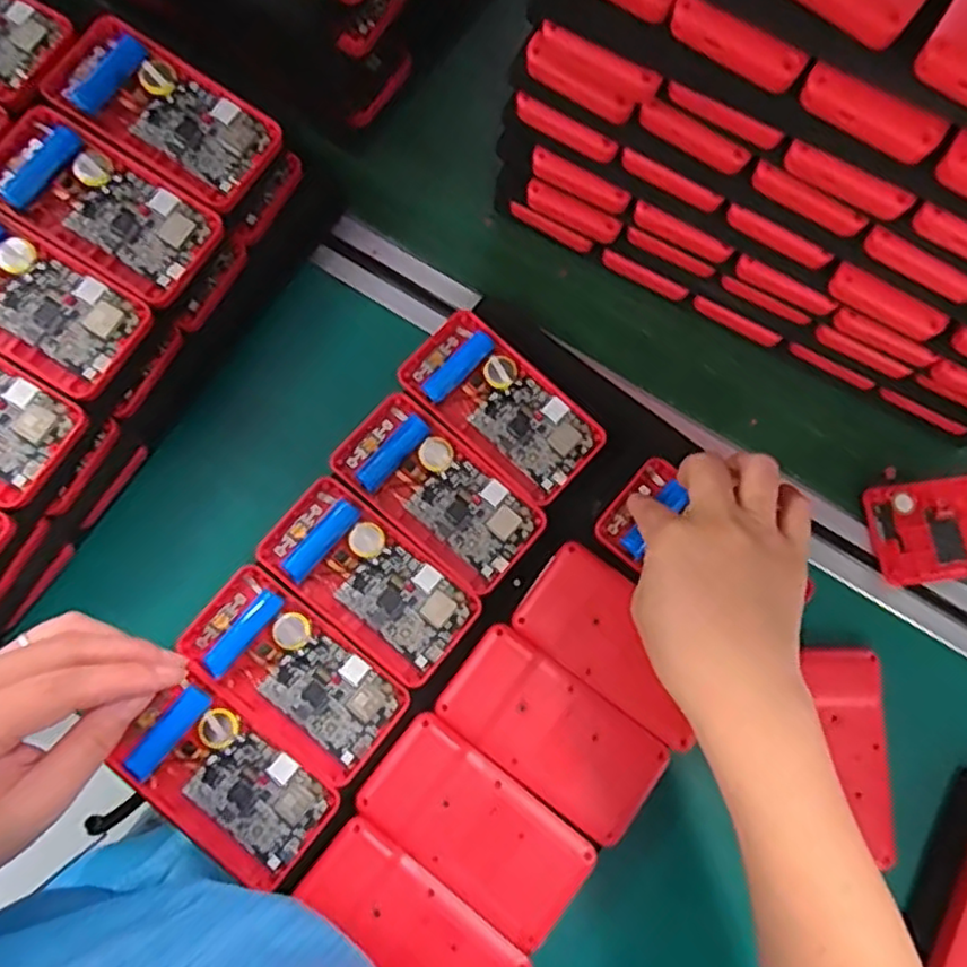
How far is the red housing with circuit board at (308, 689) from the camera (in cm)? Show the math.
Edge pixels: (208, 604), (380, 746)
Real span ≈ 12.2 cm
Span in the image = √((380 − 208)² + (746 − 604)²) = 223 px
Focal length ≈ 750 px
Depth = focal length × real span ÷ span in the image = 750 × 12.2 ÷ 223 = 41.0 cm
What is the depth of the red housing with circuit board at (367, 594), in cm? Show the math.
Edge pixels: (287, 511), (453, 648)
Real span ≈ 12.2 cm
Span in the image = √((453 − 287)² + (648 − 511)²) = 215 px
Depth = focal length × real span ÷ span in the image = 750 × 12.2 ÷ 215 = 42.6 cm
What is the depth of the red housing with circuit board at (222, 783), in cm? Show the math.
Edge pixels: (144, 712), (308, 849)
Real span ≈ 11.3 cm
Span in the image = √((308 − 144)² + (849 − 712)²) = 214 px
Depth = focal length × real span ÷ span in the image = 750 × 11.3 ÷ 214 = 39.6 cm
